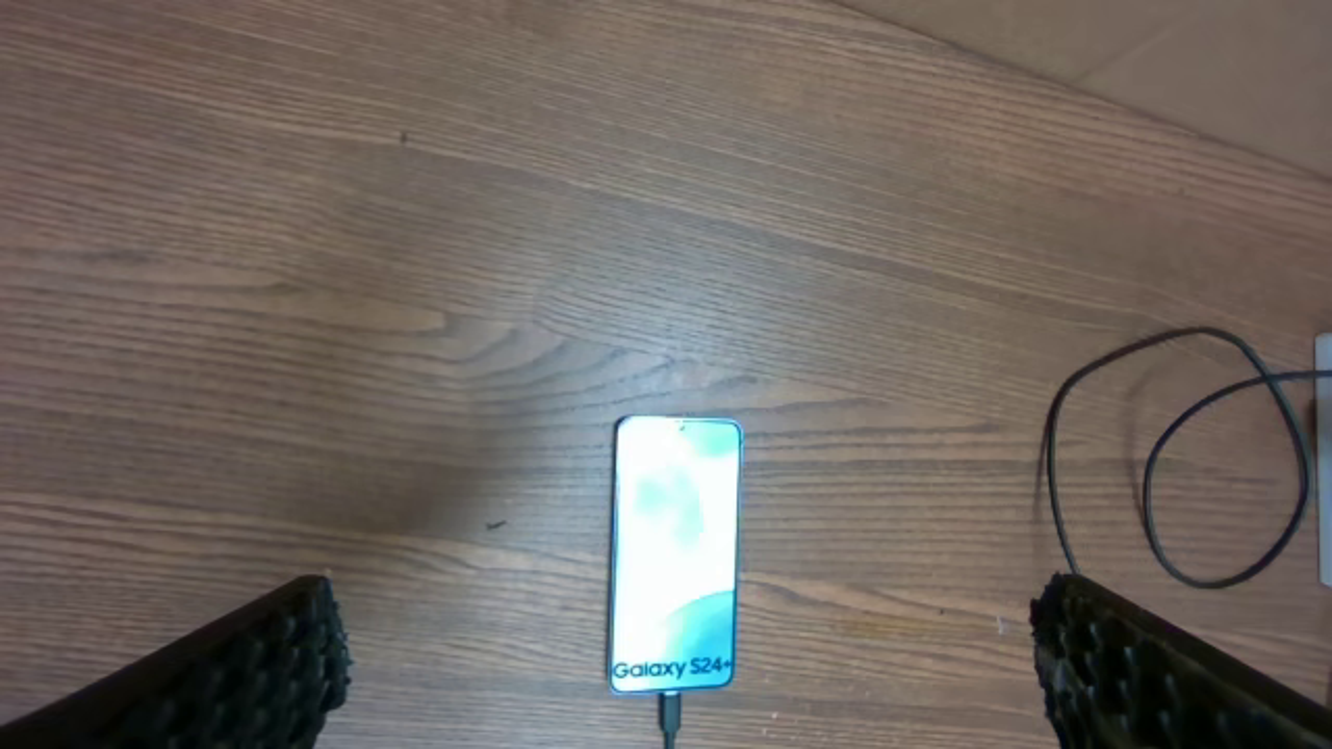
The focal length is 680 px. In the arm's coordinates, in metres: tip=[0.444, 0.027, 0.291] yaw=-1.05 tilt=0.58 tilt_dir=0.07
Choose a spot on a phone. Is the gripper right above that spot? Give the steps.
Phone: at (677, 454)
Spot straight below the gripper: (518, 466)
Offset right in the image ≈ 0.089 m
Offset up in the image ≈ 0.008 m
Image right, in the arm's axes = (cos(yaw), sin(yaw)) = (cos(-1.05), sin(-1.05)) = (0.498, -0.867)
Image up, in the arm's axes = (-sin(yaw), cos(yaw)) = (0.867, 0.498)
Move = offset right * image right + offset up * image up = 0.089 * (0.498, -0.867) + 0.008 * (0.867, 0.498) = (0.051, -0.073) m
Goal = tip + move = (0.444, 0.027) + (0.051, -0.073) = (0.495, -0.046) m
Length of the move = sqrt(0.051^2 + (-0.073)^2) = 0.089 m
Lined up (within 0.02 m)? 0.089 >= 0.02, so no
